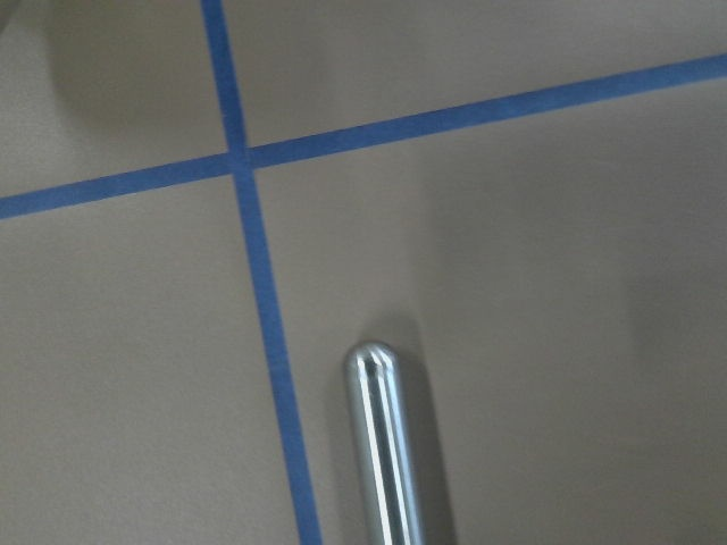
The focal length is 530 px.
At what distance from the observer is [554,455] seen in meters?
0.22

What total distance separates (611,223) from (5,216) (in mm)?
272

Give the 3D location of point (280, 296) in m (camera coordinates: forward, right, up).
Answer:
(0.234, -0.037, -0.009)

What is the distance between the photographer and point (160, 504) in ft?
0.78

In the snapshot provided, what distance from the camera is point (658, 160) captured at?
22.2cm

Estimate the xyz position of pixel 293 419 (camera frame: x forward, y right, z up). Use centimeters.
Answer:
(23.3, -3.1, -6.3)

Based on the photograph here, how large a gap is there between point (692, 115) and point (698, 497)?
16.1cm

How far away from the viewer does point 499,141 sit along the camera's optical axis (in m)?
0.23

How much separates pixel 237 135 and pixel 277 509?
0.17 m

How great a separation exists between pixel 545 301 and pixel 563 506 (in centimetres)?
8.7

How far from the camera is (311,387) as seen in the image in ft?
0.76

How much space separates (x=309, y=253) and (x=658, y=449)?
16.9 centimetres

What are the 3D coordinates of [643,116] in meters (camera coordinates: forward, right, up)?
(0.223, 0.118, 0.067)

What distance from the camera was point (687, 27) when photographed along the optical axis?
0.22m

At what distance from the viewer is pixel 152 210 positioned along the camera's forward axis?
23.9cm

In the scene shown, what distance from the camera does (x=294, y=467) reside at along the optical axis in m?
0.23

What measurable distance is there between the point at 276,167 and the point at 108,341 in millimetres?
110

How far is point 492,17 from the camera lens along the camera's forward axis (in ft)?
0.75
